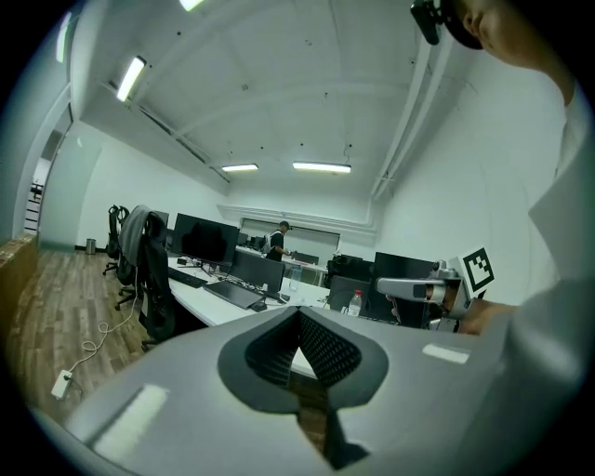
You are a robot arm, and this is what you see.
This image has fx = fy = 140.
Operator: What's the difference between how far the surface at [209, 125] is and how far the surface at [222, 115] is from the camera? Round it.
Robot: 0.5 m
Operator: Determine whether the surface at [250, 284] or the surface at [280, 192] is closer to the camera.
Robot: the surface at [250, 284]
Operator: Could you estimate how far the surface at [321, 118] is from the camera? Round it.
Robot: 2.1 m
